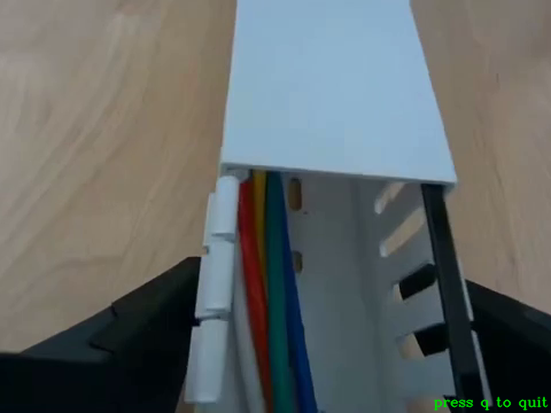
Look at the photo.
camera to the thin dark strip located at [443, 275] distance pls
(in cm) 7 cm
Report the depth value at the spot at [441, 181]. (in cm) 8 cm
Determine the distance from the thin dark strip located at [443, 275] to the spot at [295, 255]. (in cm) 5 cm
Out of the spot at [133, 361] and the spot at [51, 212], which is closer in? the spot at [133, 361]
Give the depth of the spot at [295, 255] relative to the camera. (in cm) 12 cm
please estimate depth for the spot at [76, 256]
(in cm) 11 cm
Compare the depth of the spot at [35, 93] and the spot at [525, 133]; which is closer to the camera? the spot at [35, 93]
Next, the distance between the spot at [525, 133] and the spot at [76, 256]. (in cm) 18 cm
